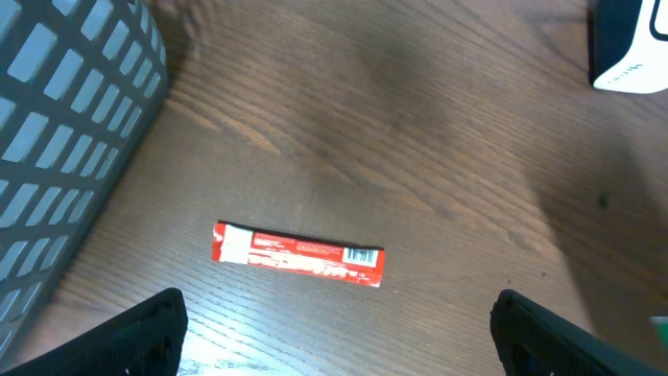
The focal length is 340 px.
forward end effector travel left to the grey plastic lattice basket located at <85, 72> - 13.3 centimetres
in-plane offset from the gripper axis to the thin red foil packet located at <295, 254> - 3.7 centimetres left, 12.1 centimetres down
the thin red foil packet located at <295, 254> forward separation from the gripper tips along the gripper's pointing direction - 18.6 centimetres
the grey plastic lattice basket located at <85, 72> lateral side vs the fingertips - Left
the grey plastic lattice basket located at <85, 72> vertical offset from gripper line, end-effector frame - 4.7 centimetres up
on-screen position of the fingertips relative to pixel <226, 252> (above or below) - Below
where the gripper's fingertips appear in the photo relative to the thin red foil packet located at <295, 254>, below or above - Below
